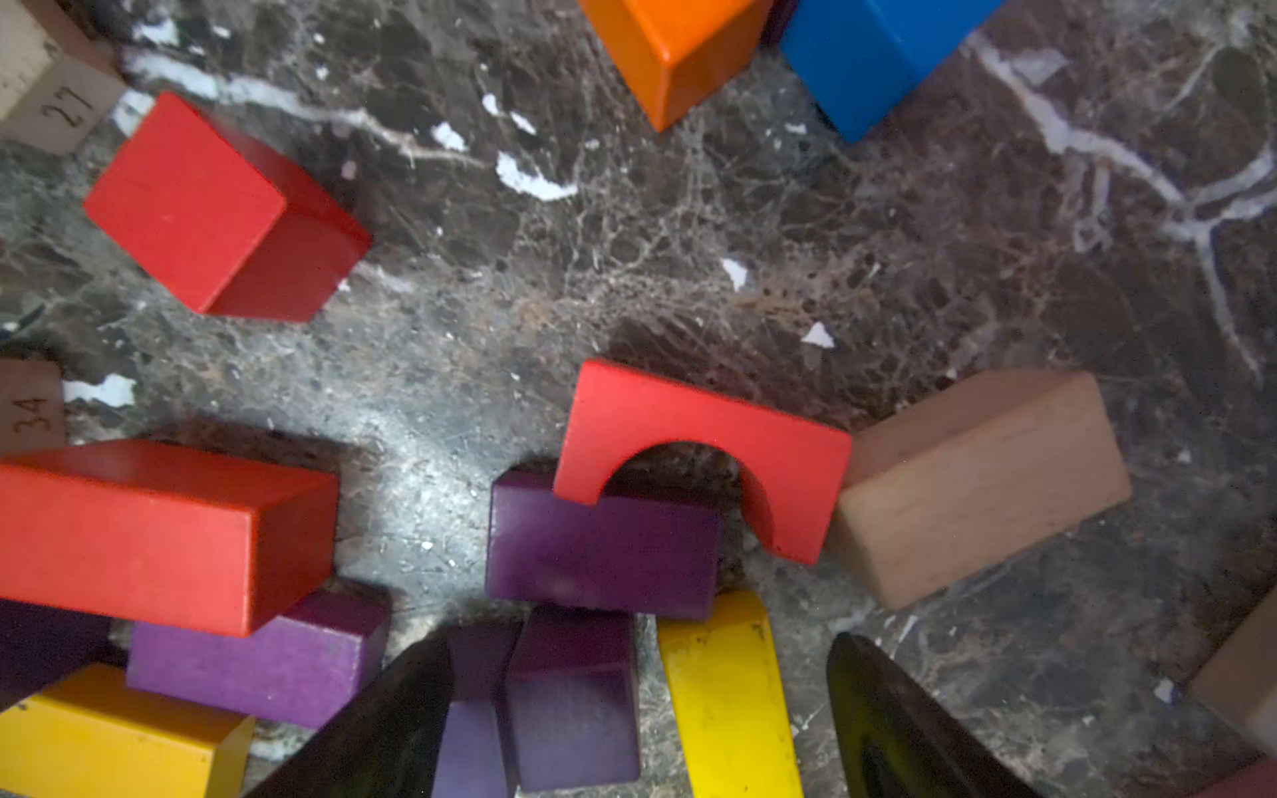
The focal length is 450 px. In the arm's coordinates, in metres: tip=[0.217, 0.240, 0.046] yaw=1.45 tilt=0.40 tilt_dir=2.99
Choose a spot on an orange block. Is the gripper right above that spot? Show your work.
Orange block: pixel (680, 45)
Spot straight below the gripper: (634, 616)
Gap right in the image ≈ 0.008 m
Gap up in the image ≈ 0.117 m
Image right, in the arm's axes = (cos(yaw), sin(yaw)) = (cos(1.45), sin(1.45)) = (0.121, 0.993)
Image up, in the arm's axes = (-sin(yaw), cos(yaw)) = (-0.993, 0.121)
Move = gap right × image right + gap up × image up = 0.008 × (0.121, 0.993) + 0.117 × (-0.993, 0.121) = (-0.115, 0.022) m
Target = tip + move = (0.217, 0.240) + (-0.115, 0.022) = (0.102, 0.262) m
Length of the move = √((-0.115)² + 0.022²) = 0.117 m
Lined up (within 0.02 m)? 0.117 ≥ 0.02, so no
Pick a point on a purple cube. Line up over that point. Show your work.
Purple cube: pixel (627, 555)
Spot straight below the gripper: (634, 616)
Gap right in the image ≈ -0.002 m
Gap up in the image ≈ 0.015 m
Image right, in the arm's axes = (cos(yaw), sin(yaw)) = (cos(1.45), sin(1.45)) = (0.121, 0.993)
Image up, in the arm's axes = (-sin(yaw), cos(yaw)) = (-0.993, 0.121)
Move = gap right × image right + gap up × image up = -0.002 × (0.121, 0.993) + 0.015 × (-0.993, 0.121) = (-0.015, 0.000) m
Target = tip + move = (0.217, 0.240) + (-0.015, 0.000) = (0.202, 0.240) m
Length of the move = √((-0.015)² + 0.000²) = 0.015 m
Lined up before moving (within 0.02 m)? 0.015 < 0.02, so yes
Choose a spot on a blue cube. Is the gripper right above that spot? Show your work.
Blue cube: pixel (862, 51)
Spot straight below the gripper: (634, 616)
Gap right in the image ≈ 0.047 m
Gap up in the image ≈ 0.121 m
Image right, in the arm's axes = (cos(yaw), sin(yaw)) = (cos(1.45), sin(1.45)) = (0.121, 0.993)
Image up, in the arm's axes = (-sin(yaw), cos(yaw)) = (-0.993, 0.121)
Move = gap right × image right + gap up × image up = 0.047 × (0.121, 0.993) + 0.121 × (-0.993, 0.121) = (-0.114, 0.061) m
Target = tip + move = (0.217, 0.240) + (-0.114, 0.061) = (0.103, 0.301) m
Length of the move = √((-0.114)² + 0.061²) = 0.129 m
Lined up (within 0.02 m)? 0.129 ≥ 0.02, so no
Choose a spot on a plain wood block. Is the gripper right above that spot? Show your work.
Plain wood block: pixel (995, 463)
Spot straight below the gripper: (634, 616)
Gap right in the image ≈ 0.079 m
Gap up in the image ≈ 0.040 m
Image right, in the arm's axes = (cos(yaw), sin(yaw)) = (cos(1.45), sin(1.45)) = (0.121, 0.993)
Image up, in the arm's axes = (-sin(yaw), cos(yaw)) = (-0.993, 0.121)
Move = gap right × image right + gap up × image up = 0.079 × (0.121, 0.993) + 0.040 × (-0.993, 0.121) = (-0.030, 0.083) m
Target = tip + move = (0.217, 0.240) + (-0.030, 0.083) = (0.187, 0.323) m
Length of the move = √((-0.030)² + 0.083²) = 0.088 m
Lined up (within 0.02 m)? 0.088 ≥ 0.02, so no
